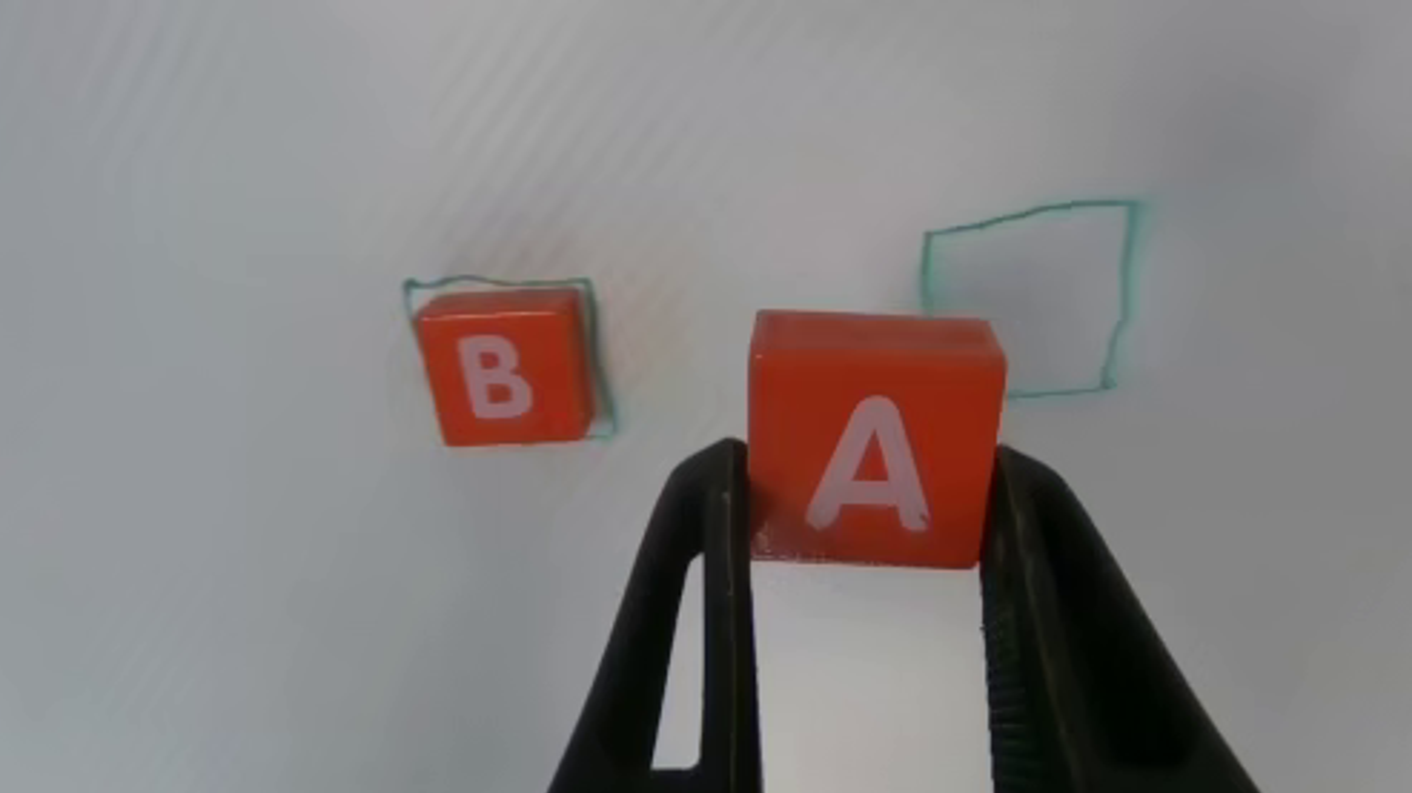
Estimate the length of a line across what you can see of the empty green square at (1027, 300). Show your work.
Physical span: about 4.3 cm
Edge pixels: (923, 309), (1132, 293)
Span in the image = sqrt((1132 - 923)^2 + (309 - 293)^2) = 210 px
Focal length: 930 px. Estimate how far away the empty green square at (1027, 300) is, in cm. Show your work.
Distance = focal length * physical span / span in the image = 930 * 4.3 / 210 = 19.0 cm
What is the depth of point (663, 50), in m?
0.172
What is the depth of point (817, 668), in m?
0.240
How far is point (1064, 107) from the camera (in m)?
0.176
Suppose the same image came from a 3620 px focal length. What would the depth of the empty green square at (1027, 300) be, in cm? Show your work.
Distance = focal length * physical span / span in the image = 3620 * 4.3 / 210 = 74.1 cm
